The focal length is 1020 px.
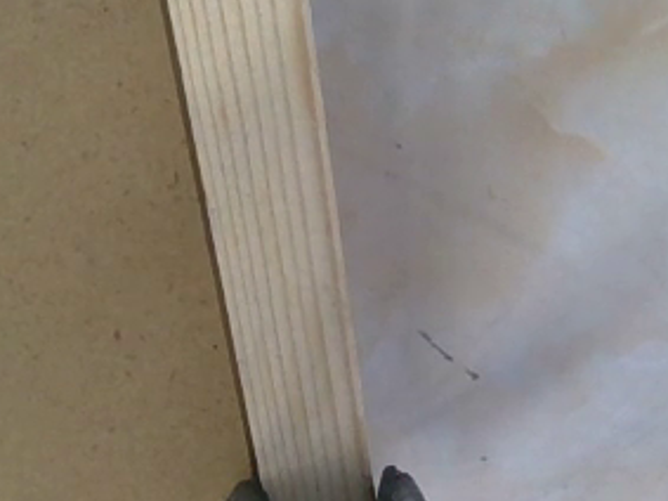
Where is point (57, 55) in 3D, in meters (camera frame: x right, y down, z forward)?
(-0.033, -0.023, 0.127)

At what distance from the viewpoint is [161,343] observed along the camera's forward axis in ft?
0.468

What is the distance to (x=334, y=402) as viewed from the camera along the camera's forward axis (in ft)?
0.465

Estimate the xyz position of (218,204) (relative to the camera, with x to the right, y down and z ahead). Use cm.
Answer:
(-1.4, -0.5, 13.0)

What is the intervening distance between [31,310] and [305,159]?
4.3 centimetres

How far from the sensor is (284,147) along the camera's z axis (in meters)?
0.128

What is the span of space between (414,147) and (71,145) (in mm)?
45

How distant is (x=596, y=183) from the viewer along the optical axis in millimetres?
145

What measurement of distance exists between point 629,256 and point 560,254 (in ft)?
0.034

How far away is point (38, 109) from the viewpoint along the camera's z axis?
0.129 metres

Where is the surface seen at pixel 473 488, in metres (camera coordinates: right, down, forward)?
(0.023, 0.039, 0.163)

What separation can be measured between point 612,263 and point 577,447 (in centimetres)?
3.2

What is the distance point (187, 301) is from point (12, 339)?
0.024 m

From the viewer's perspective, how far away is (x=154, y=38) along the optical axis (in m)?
0.128

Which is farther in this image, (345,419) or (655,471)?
(655,471)

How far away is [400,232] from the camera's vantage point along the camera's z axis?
145mm

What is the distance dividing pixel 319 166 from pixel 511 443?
59 millimetres

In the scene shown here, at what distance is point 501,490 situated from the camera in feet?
0.536

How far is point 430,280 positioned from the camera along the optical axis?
0.149 metres
